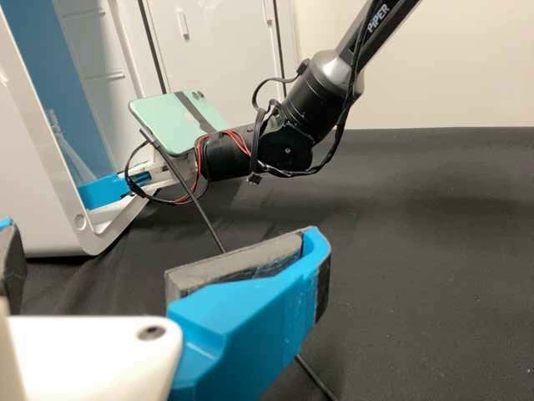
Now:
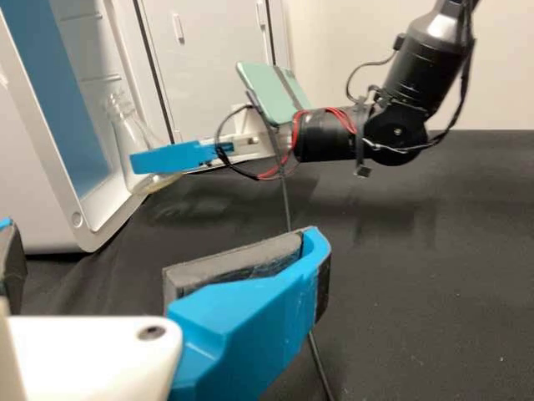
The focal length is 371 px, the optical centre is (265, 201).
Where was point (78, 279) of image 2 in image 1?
[82, 283]
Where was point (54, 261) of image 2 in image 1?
[57, 263]
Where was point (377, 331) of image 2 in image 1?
[395, 340]
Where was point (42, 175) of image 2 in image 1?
[43, 176]
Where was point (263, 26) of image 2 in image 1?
[269, 21]
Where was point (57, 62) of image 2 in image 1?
[59, 59]
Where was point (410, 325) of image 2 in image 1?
[429, 333]
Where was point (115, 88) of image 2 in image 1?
[119, 86]
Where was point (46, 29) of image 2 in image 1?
[48, 26]
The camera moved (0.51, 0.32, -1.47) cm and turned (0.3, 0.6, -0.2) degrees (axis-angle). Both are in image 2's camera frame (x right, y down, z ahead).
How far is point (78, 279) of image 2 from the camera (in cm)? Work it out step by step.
Match in image 1: (82, 283)
Lens distortion: small
With the camera's turn undone = (82, 283) rotated by (-0.3, -0.6, 0.2) degrees = (77, 285)
Shift in y = 285 - 279 = 6 px, too small to triangulate
Depth by eye: about 40.4 cm
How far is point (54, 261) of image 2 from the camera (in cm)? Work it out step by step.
Match in image 1: (57, 263)
Lens distortion: small
With the camera's turn undone = (57, 263) rotated by (-0.3, -0.6, 0.2) degrees = (51, 265)
Shift in y = 265 - 261 = 4 px, too small to triangulate
Depth by eye: about 44.5 cm
